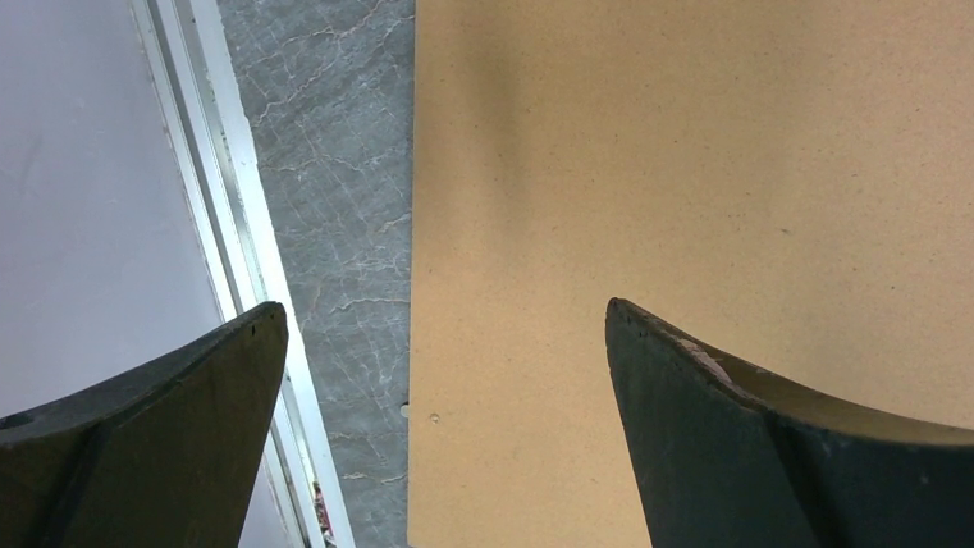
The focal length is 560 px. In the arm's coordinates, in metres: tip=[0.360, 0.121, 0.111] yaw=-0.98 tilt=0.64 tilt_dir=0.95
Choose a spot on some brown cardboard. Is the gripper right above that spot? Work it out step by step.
Brown cardboard: at (699, 112)
Spot straight below the gripper: (502, 221)
Offset right in the picture: about 0.075 m
Offset up in the picture: about 0.047 m
Picture right, in the arm's axes = (cos(yaw), sin(yaw)) = (cos(-0.98), sin(-0.98)) = (0.557, -0.830)
Picture up, in the arm's axes = (-sin(yaw), cos(yaw)) = (0.830, 0.557)
Move = offset right * picture right + offset up * picture up = 0.075 * (0.557, -0.830) + 0.047 * (0.830, 0.557) = (0.081, -0.036) m
New position = tip + move = (0.360, 0.121) + (0.081, -0.036) = (0.441, 0.085) m
Distance to move = sqrt(0.081^2 + (-0.036)^2) = 0.089 m
Lined up (within 0.02 m)? 0.089 >= 0.02, so no
